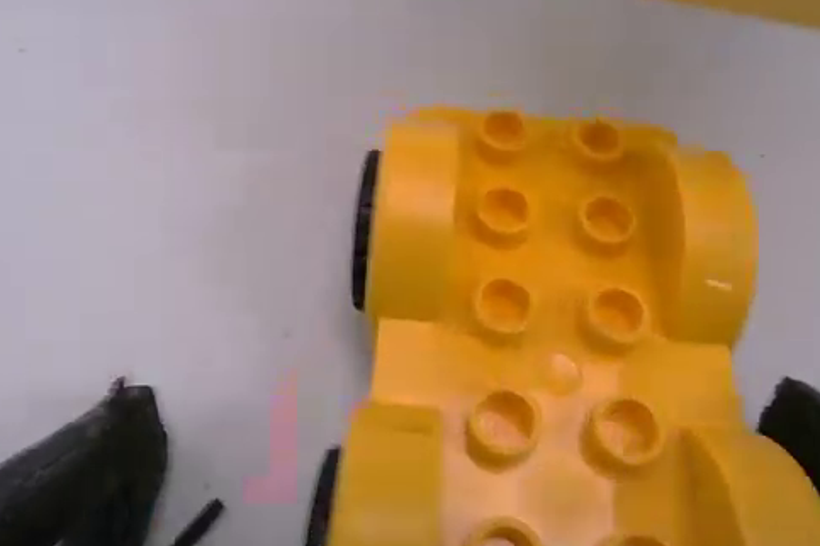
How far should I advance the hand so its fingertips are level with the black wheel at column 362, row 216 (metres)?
Approx. 0.020 m.
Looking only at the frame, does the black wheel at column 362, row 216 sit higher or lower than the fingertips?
Higher.
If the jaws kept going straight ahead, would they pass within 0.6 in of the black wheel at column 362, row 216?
No.
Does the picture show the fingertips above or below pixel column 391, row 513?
Above.
